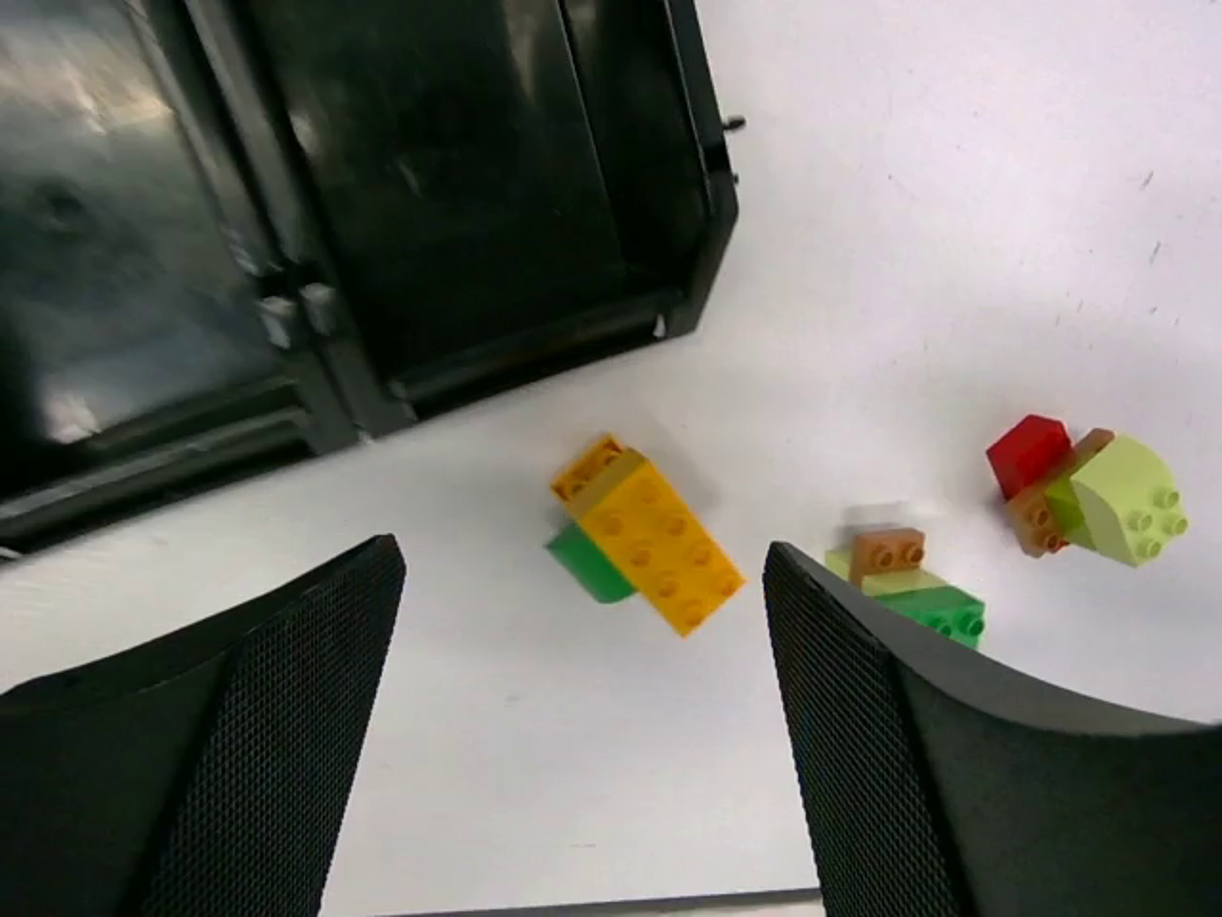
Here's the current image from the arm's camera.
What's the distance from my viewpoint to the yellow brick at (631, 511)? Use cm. ~24.5 cm
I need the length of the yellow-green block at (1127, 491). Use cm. ~5.2 cm
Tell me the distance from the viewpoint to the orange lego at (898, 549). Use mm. ~325 mm
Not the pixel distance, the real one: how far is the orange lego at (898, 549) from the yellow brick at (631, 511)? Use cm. ~14.5 cm
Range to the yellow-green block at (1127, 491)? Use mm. ~313 mm
